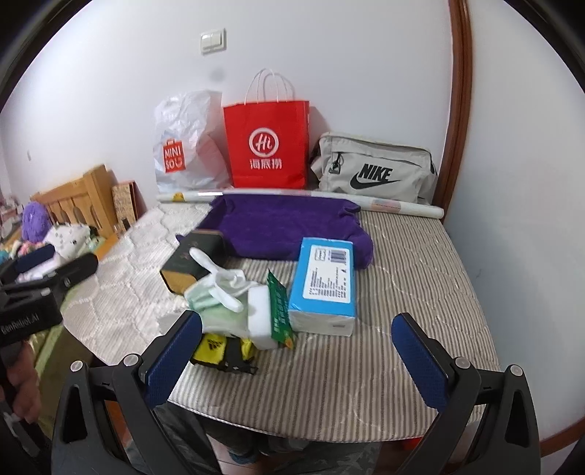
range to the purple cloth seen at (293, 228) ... 52 centimetres
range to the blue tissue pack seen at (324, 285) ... 31 centimetres
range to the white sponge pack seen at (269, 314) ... 29 centimetres
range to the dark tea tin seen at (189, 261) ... 35 centimetres
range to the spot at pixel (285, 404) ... 24 centimetres
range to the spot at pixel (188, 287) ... 35 centimetres
